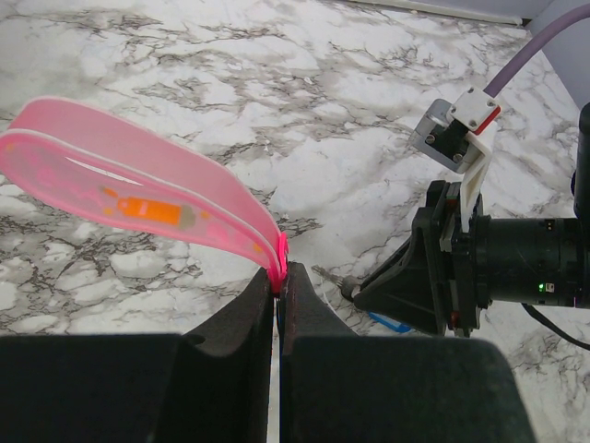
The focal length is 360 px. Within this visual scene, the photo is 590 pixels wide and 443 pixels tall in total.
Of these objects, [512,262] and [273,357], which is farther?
[512,262]

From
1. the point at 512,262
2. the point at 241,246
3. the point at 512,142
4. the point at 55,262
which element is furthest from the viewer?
the point at 512,142

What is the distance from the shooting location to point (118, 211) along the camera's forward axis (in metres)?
0.101

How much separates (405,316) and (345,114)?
0.804 ft

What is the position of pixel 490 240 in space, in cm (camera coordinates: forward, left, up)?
(22.9, -12.3, -0.9)

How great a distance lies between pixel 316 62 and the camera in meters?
0.442

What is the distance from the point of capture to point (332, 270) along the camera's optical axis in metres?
0.335

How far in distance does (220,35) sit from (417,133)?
0.296 m

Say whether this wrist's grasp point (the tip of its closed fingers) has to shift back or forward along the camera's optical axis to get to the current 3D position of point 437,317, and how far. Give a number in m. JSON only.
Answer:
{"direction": "forward", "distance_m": 0.110}

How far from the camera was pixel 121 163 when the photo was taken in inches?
3.56

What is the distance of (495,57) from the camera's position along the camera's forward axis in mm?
594

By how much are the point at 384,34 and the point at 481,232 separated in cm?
39.6

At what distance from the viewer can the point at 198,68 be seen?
1.238 ft

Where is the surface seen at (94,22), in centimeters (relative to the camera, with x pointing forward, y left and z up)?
(35.7, 20.4, 20.3)

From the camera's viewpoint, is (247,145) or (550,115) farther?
(550,115)

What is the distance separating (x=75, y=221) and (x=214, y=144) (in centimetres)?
13.8

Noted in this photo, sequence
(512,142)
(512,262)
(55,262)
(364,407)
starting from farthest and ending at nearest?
(512,142)
(55,262)
(512,262)
(364,407)

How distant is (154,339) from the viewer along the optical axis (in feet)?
0.108

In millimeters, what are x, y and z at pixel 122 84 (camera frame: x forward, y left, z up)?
(339, 167, 134)

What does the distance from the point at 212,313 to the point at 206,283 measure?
2.4 centimetres

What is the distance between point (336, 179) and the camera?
380mm

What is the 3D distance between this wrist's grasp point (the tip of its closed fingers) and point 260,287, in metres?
0.038

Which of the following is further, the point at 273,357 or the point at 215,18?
the point at 215,18

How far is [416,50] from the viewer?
1.721 feet

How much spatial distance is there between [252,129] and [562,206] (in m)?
0.436

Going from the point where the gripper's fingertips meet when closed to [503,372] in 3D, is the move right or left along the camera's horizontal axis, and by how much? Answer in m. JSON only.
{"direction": "right", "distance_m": 0.025}

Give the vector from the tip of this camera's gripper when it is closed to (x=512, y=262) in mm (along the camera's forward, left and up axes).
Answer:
(72, -139, -4)
